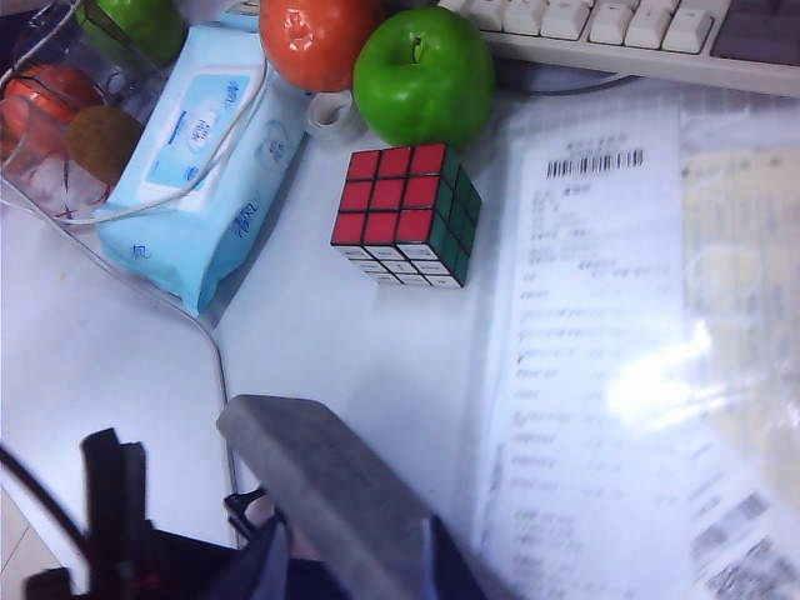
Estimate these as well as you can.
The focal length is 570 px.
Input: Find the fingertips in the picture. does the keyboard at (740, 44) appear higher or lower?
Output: The keyboard at (740, 44) is higher in the picture.
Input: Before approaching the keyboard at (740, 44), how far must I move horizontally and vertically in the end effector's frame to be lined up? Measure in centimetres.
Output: Move 15.9 centimetres right and 4.4 centimetres up.
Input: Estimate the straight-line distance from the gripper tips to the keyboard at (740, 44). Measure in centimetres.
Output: I'd put it at 28.1 centimetres.
